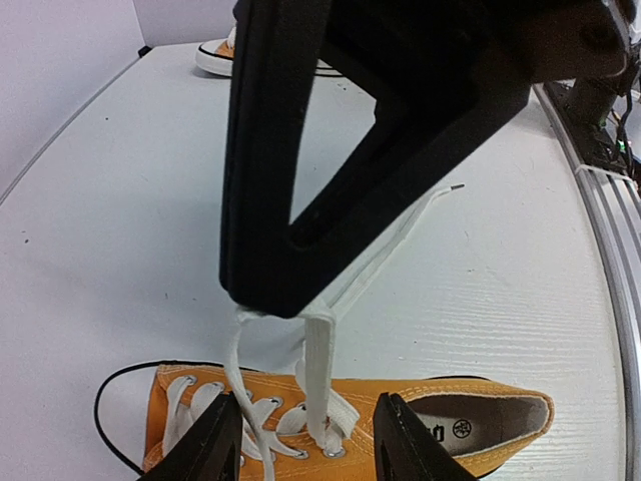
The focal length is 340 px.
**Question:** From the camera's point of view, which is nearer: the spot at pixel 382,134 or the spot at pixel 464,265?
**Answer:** spot at pixel 382,134

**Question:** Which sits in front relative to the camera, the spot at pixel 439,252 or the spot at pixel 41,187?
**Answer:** spot at pixel 439,252

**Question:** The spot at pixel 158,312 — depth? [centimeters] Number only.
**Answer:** 23.5

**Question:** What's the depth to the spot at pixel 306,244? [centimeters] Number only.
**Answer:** 6.4

